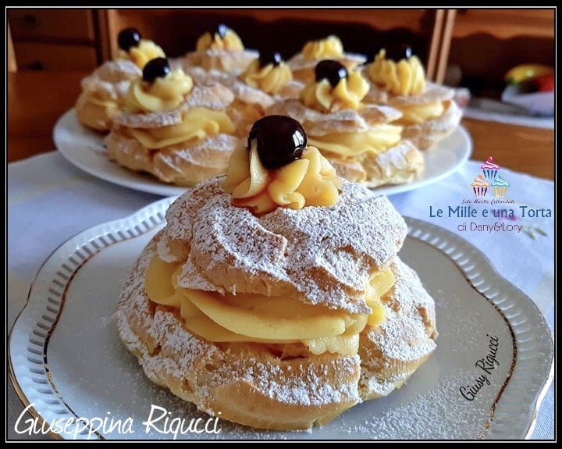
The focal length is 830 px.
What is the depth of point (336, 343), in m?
0.247
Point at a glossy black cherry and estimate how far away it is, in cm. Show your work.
Location: (278, 140)
Opposite edges: (248, 135), (305, 146)
Apparent span = √((305 − 248)² + (146 − 135)²) = 58 px
Physical span ≈ 1.8 cm
Depth = focal length × physical span ÷ apparent span = 830 × 1.8 ÷ 58 = 25.8 cm
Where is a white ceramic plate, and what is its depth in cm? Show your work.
Location: (422, 409)
Opposite edges: (8, 343), (551, 358)
Apparent span = √((551 − 8)² + (358 − 343)²) = 543 px
Physical span ≈ 16.9 cm
Depth = focal length × physical span ÷ apparent span = 830 × 16.9 ÷ 543 = 25.8 cm
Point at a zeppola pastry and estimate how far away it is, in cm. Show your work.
Location: (276, 291)
Opposite edges: (124, 289), (431, 298)
Apparent span = √((431 − 124)² + (298 − 289)²) = 307 px
Physical span ≈ 9.2 cm
Depth = focal length × physical span ÷ apparent span = 830 × 9.2 ÷ 307 = 24.9 cm
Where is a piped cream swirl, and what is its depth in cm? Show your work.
Location: (282, 181)
Opposite edges: (225, 181), (339, 183)
Apparent span = √((339 − 225)² + (183 − 181)²) = 114 px
Physical span ≈ 3.5 cm
Depth = focal length × physical span ÷ apparent span = 830 × 3.5 ÷ 114 = 25.5 cm
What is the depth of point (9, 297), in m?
0.297
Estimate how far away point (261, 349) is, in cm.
24.6
